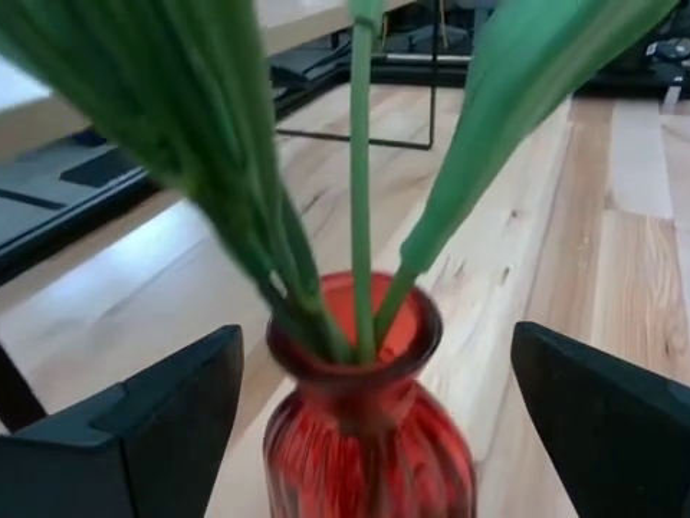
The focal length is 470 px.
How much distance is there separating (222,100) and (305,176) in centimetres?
37.1

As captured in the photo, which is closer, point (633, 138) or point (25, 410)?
point (25, 410)

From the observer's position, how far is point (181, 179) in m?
0.070

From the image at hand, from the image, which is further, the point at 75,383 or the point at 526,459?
the point at 75,383

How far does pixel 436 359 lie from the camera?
23.4cm

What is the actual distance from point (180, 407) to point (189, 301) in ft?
0.742

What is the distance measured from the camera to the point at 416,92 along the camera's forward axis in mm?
628

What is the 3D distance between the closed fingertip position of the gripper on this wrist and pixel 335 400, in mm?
22

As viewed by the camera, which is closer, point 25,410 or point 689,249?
point 25,410

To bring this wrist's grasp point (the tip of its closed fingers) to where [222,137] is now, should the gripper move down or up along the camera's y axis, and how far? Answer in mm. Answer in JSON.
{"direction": "up", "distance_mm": 38}

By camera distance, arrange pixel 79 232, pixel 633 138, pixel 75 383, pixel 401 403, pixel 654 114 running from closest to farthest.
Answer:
pixel 401 403
pixel 75 383
pixel 79 232
pixel 633 138
pixel 654 114

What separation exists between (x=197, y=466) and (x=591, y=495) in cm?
6.8

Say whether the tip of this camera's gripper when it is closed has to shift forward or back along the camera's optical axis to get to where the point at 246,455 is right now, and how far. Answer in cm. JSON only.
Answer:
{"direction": "forward", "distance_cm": 8.7}

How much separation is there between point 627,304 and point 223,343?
9.63 inches

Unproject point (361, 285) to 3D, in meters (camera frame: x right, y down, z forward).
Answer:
(0.003, 0.006, 0.099)

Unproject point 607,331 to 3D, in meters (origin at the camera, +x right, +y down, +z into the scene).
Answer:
(0.136, 0.038, 0.241)

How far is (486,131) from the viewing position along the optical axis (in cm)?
7.1

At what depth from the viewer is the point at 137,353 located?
253mm

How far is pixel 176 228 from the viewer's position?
366 millimetres

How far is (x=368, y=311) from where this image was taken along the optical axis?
3.82 inches

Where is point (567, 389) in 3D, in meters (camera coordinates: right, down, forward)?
(0.041, 0.024, 0.085)

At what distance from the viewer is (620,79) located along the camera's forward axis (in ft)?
1.743

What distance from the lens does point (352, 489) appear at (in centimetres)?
10.7

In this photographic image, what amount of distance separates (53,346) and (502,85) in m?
0.282

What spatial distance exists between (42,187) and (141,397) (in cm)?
298.3

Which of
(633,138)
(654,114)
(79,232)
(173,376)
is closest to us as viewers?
(173,376)

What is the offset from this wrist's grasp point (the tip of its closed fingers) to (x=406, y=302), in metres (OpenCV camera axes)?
(0.004, -0.011, -0.009)
